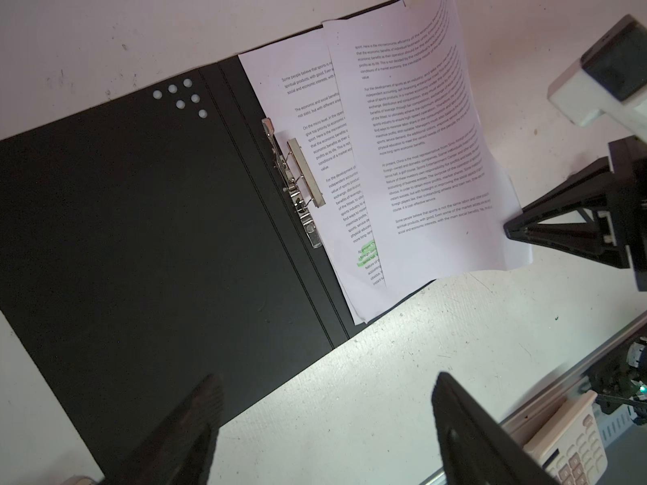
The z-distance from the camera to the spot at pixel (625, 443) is 16.8 in.
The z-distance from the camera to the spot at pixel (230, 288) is 10.8 in.
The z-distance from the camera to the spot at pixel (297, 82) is 11.5 in.
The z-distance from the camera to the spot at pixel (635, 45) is 5.6 in.
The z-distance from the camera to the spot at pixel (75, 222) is 9.4 in.
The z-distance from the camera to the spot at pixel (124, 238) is 9.8 in.
